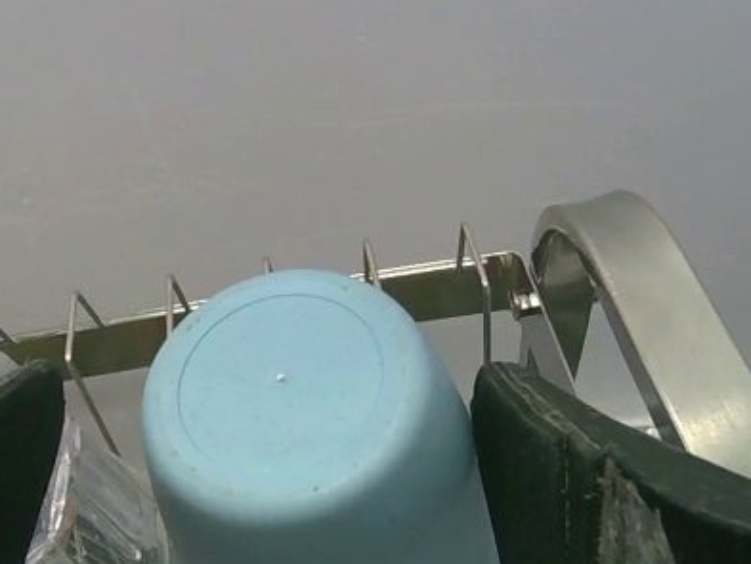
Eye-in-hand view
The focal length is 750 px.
1. gap between jaw tips and the light blue tumbler at pixel (x=314, y=465)? Report lengths in inches. Format: JSON
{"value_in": 1.4}
